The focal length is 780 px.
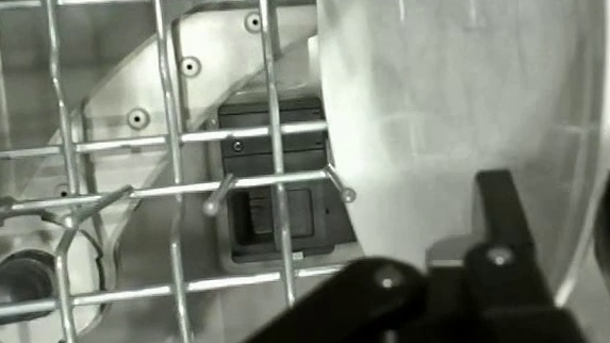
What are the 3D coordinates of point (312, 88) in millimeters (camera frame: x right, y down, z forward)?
(4, -37, 348)

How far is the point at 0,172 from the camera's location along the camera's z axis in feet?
1.142

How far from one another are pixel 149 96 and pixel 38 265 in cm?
8.3

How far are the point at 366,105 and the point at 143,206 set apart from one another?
119 millimetres

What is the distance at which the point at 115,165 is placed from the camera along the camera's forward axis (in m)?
0.354

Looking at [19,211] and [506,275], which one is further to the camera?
[19,211]

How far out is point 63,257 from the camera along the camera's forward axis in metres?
0.300

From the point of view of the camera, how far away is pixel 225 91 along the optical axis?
352 mm

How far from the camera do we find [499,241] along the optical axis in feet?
0.437

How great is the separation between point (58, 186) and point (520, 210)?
0.254m

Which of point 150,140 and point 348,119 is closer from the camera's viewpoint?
point 348,119

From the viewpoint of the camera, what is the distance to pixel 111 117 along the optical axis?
35.4cm

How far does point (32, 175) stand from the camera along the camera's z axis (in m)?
0.351

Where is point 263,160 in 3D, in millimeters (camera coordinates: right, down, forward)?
(-17, -5, 343)

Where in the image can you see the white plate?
(470, 43)

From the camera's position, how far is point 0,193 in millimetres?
350

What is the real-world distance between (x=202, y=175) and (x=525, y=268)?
24.2 centimetres
